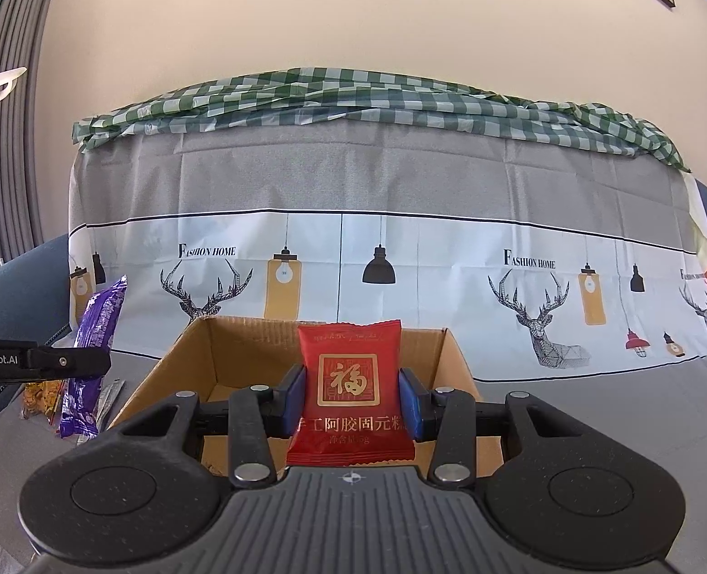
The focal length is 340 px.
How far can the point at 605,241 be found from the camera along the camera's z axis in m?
0.60

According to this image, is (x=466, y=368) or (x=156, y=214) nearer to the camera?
(x=466, y=368)

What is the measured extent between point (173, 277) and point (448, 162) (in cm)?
56.0

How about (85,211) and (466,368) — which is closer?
(466,368)

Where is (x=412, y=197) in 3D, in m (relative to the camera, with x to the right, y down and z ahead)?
(0.105, -0.162, 0.592)

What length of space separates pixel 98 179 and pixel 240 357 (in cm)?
53.7

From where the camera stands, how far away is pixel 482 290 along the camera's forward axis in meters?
0.58

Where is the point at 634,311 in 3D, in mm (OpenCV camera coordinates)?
(629, 51, 565)

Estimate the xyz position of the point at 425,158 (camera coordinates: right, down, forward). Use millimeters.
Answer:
(133, -239, 589)

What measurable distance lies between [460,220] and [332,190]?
0.24m

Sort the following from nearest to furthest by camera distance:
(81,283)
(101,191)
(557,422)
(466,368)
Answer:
(557,422) < (466,368) < (81,283) < (101,191)

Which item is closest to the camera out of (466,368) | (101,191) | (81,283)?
(466,368)

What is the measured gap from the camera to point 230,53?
641mm

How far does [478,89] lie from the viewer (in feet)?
2.22

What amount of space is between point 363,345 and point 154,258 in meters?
0.59

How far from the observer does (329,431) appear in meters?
0.12

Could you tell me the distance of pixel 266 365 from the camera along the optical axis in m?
0.38

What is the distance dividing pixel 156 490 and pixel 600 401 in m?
0.57

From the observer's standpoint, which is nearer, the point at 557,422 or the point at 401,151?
the point at 557,422

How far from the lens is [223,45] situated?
0.63 meters

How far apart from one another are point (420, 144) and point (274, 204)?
11.43 inches

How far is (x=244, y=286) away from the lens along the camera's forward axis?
0.59 metres

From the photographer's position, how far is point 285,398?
102 mm
